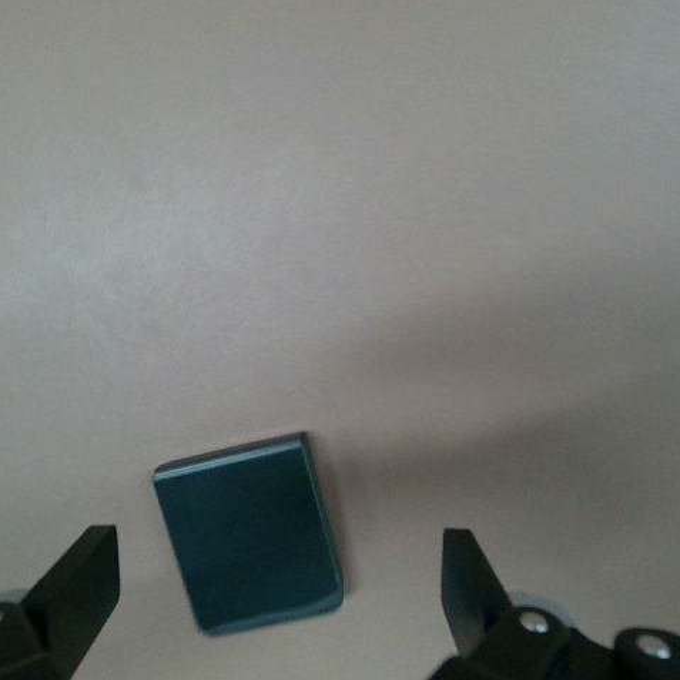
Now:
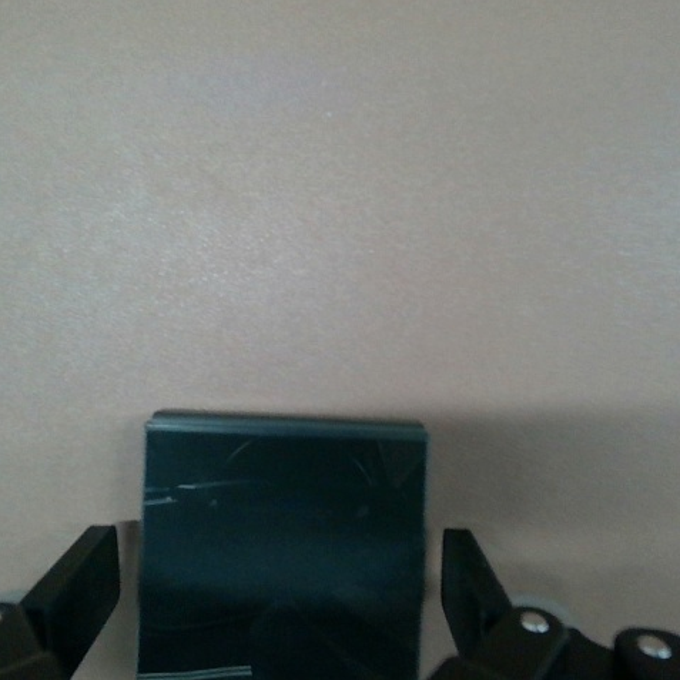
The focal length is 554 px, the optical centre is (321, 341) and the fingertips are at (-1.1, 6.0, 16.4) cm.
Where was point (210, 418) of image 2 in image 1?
[205, 460]
